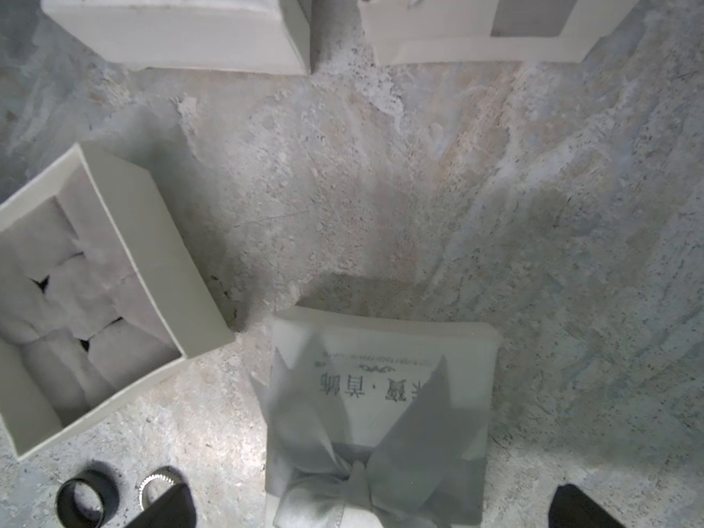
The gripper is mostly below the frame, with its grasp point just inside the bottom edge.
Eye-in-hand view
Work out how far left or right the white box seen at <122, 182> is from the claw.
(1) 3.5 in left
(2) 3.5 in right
1
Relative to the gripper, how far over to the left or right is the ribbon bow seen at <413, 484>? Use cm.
1.4 cm right
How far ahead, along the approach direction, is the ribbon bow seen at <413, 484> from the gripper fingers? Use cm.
1.4 cm
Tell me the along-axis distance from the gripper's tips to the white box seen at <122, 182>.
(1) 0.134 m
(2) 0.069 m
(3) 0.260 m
2
